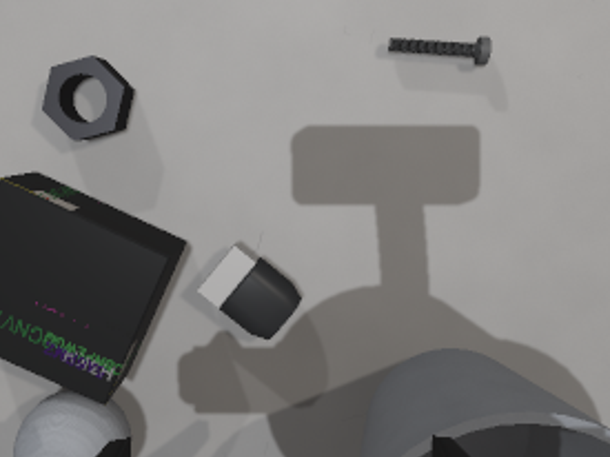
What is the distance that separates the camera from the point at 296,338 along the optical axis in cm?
23.3

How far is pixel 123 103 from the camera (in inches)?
8.18

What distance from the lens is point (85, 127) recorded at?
20.6 cm

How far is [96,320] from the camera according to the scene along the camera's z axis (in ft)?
0.661

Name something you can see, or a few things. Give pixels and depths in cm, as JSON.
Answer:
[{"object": "nut", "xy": [67, 87], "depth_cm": 20.9}, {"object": "ball", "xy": [63, 440], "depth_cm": 20.1}, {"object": "box", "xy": [63, 285], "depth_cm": 20.0}, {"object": "plug", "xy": [251, 293], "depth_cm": 21.3}]

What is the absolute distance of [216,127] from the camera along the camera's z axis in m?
0.220

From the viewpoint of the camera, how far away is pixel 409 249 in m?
0.227
